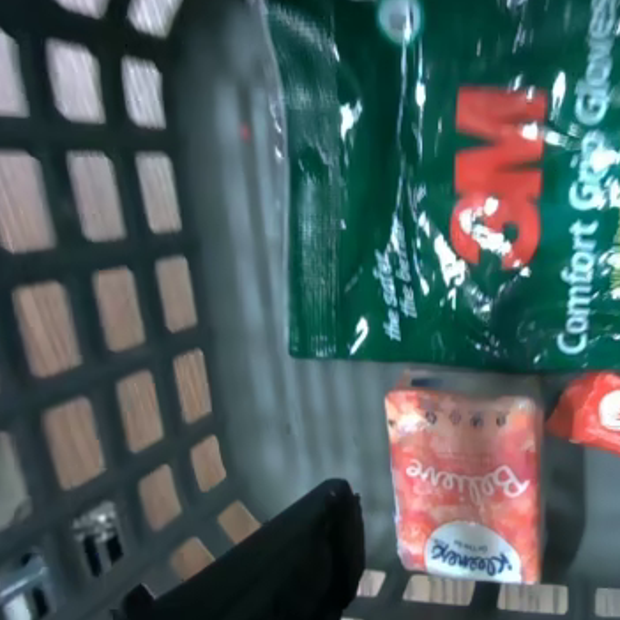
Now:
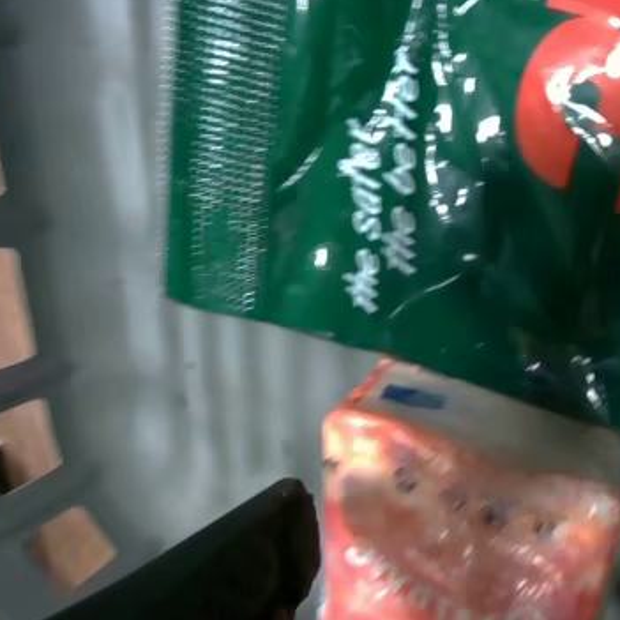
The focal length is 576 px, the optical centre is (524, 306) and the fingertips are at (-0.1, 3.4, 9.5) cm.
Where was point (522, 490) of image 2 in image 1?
[487, 405]
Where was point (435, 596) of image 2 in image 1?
[456, 477]
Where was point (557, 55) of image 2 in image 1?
[463, 210]
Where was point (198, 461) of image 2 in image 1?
[302, 465]
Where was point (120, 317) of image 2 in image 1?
[250, 383]
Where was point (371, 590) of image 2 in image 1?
[423, 489]
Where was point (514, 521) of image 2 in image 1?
[486, 421]
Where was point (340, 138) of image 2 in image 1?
[371, 260]
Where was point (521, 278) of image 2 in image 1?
[468, 309]
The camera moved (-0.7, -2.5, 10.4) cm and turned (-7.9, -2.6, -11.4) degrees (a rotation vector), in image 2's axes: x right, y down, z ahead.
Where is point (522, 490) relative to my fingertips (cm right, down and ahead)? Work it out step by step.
Same point in image 1: (487, 405)
Lens distortion: small
With the camera's turn undone = (487, 405) rotated by (7.9, 2.6, 11.4) degrees = (503, 318)
Disparity in y = 318 - 490 = -172 px
Pixels from centre = 318 - 306 = 12 px
Depth = (focal length · move down - pixels from centre · move ahead) / disparity = (576 · (-2.5) - 12 · 10.4) / (-172) = (-1440 - 124.8) / (-172) = -1564.8 / (-172) = 9.1 cm
Right of the camera = (x - centre x) · depth / focal length = (522 - 524) · 9.1 / 576 = 0.0 cm
Down from the camera = (y - centre y) · depth / focal length = (490 - 306) · 9.1 / 576 = 2.9 cm
Offset = (right, down, depth) - fingertips = (0.0, 2.9, 9.1) - (-0.1, 3.4, 9.5) = (0.1, -0.5, -0.4) cm
Between the fingers? yes
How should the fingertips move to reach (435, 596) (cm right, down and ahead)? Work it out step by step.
Same point in image 1: (456, 477)
Lens distortion: small
With the camera's turn undone = (456, 477) rotated by (7.9, 2.6, 11.4) degrees = (460, 380)
Disparity in y = 380 - 596 = -216 px
Pixels from centre = 380 - 306 = 74 px
Depth = (focal length · move down - pixels from centre · move ahead) / disparity = (576 · (-2.5) - 74 · 10.4) / (-216) = (-1440 - 769.6) / (-216) = -2209.6 / (-216) = 10.2 cm
Right of the camera = (x - centre x) · depth / focal length = (435 - 524) · 10.2 / 576 = -1.6 cm
Down from the camera = (y - centre y) · depth / focal length = (596 - 306) · 10.2 / 576 = 5.1 cm
Offset = (right, down, depth) - fingertips = (-1.6, 5.1, 10.2) - (-0.1, 3.4, 9.5) = (-1.5, 1.7, 0.7) cm
Between the fingers? no
